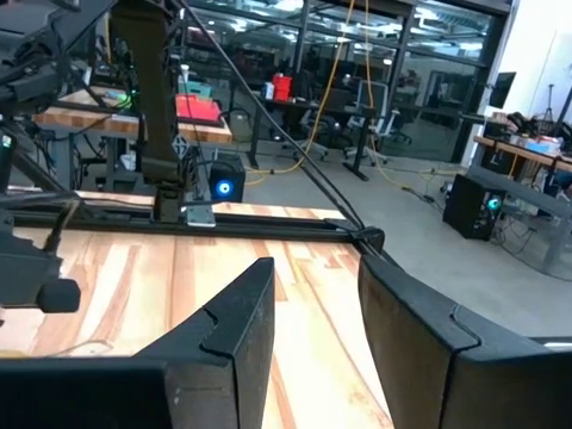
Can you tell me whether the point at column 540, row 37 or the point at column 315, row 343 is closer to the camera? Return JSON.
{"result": "point at column 315, row 343"}
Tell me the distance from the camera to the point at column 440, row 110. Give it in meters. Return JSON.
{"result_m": 5.25}
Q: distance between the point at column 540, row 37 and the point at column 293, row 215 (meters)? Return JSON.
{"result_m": 5.01}
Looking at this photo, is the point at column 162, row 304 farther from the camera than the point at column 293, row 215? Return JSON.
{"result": false}
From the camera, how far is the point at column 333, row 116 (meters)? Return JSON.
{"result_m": 4.73}
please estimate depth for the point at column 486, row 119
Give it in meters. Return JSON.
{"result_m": 3.48}
